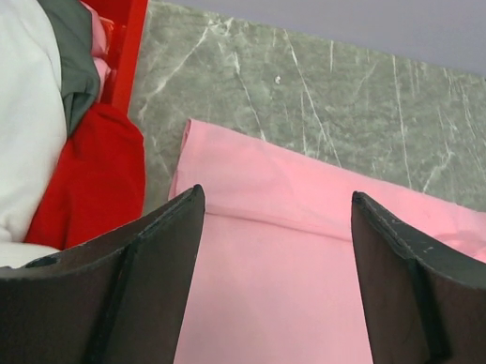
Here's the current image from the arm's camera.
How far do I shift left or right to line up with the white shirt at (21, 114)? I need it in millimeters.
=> 177 left
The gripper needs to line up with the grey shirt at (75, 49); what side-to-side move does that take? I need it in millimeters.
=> 165 left
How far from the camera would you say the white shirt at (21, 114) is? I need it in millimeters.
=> 243
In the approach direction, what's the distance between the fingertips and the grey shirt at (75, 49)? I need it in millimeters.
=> 160
